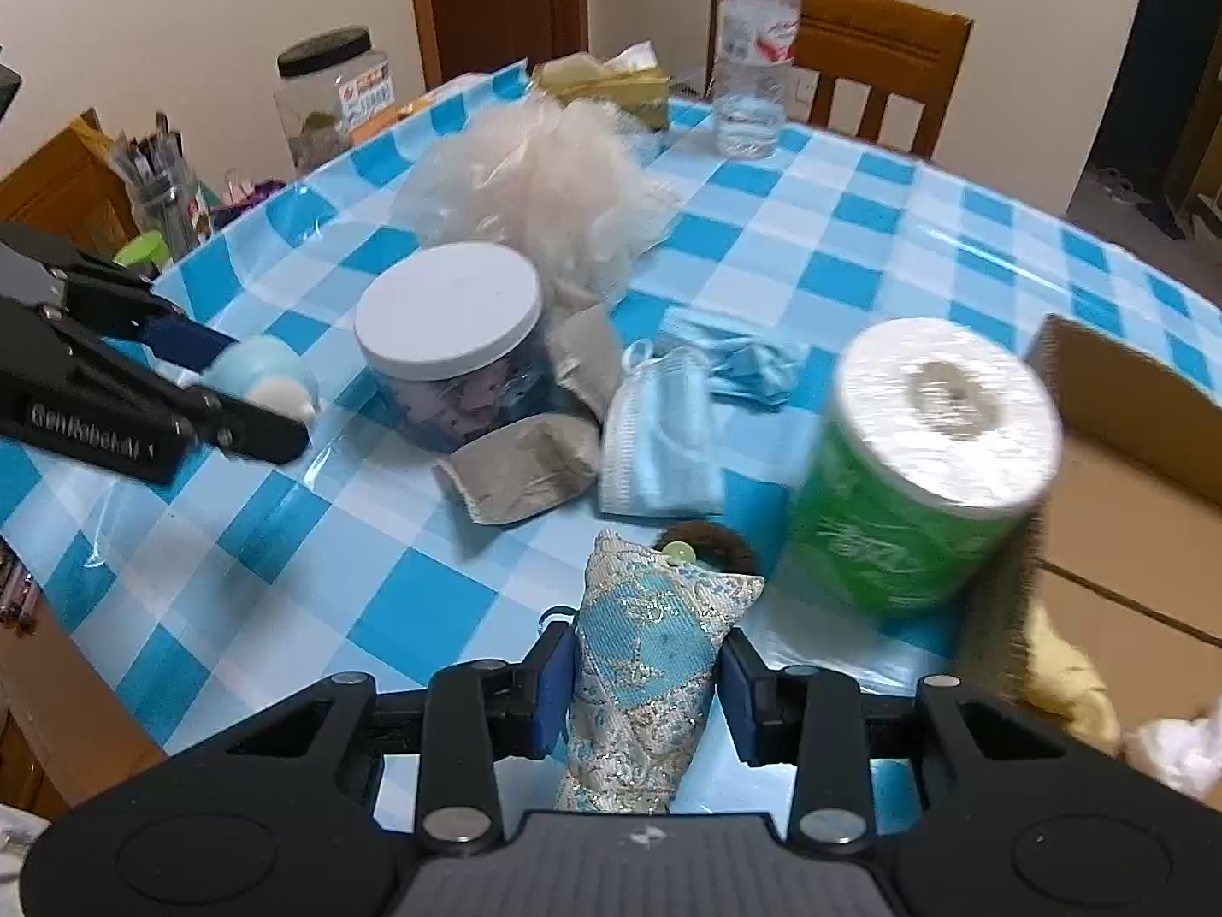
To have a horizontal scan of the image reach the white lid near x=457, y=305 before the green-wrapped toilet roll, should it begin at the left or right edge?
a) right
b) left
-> b)
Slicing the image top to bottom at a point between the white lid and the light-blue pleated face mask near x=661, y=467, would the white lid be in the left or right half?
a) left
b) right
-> a)
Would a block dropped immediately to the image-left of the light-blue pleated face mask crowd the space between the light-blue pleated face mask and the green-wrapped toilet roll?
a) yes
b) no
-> b)
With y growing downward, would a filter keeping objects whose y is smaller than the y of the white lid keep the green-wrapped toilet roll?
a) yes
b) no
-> b)
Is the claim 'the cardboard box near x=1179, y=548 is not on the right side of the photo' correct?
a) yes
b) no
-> b)
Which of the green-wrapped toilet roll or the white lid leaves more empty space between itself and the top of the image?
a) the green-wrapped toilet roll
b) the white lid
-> a)
